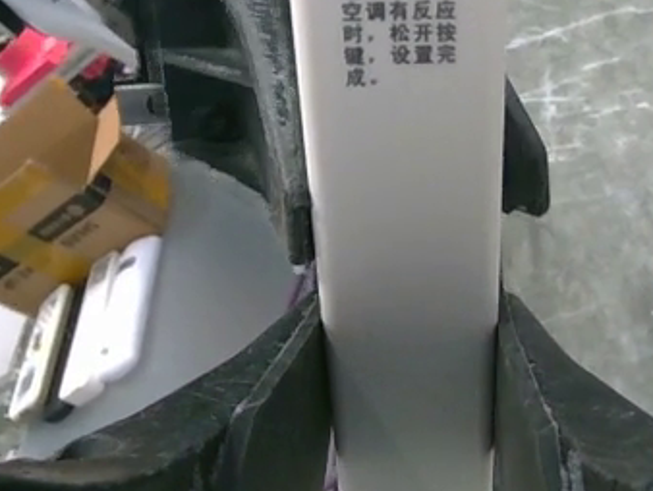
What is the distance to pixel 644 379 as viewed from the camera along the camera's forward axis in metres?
0.343

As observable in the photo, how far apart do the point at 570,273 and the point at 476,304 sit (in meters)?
0.305

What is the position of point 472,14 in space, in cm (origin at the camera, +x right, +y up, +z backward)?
(1.9, 3.1, -9.9)

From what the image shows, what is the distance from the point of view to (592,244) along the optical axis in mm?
402

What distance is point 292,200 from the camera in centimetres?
12.2

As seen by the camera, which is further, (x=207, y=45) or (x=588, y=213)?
(x=588, y=213)

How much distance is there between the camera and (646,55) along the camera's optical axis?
44.4cm

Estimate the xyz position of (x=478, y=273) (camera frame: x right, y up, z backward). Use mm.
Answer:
(24, -4, -117)

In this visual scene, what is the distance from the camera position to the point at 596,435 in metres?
0.076

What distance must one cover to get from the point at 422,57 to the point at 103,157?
643 mm

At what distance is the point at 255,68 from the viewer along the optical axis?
130 mm

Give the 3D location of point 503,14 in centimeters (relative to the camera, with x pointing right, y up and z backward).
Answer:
(2.4, 3.1, -9.9)

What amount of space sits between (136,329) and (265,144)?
56.4 centimetres

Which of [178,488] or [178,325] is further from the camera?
[178,325]

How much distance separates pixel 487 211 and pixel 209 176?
0.672 m

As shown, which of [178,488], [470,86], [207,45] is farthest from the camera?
[207,45]

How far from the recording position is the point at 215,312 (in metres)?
0.630

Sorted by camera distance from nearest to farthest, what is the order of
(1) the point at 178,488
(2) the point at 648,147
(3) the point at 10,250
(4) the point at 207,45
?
(1) the point at 178,488 < (4) the point at 207,45 < (2) the point at 648,147 < (3) the point at 10,250

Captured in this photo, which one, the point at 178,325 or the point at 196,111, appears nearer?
the point at 196,111

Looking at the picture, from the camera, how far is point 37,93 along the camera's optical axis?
0.775 m

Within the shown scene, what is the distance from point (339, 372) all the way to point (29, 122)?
741mm

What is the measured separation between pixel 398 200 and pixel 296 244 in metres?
0.022

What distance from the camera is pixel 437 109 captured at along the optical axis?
106mm
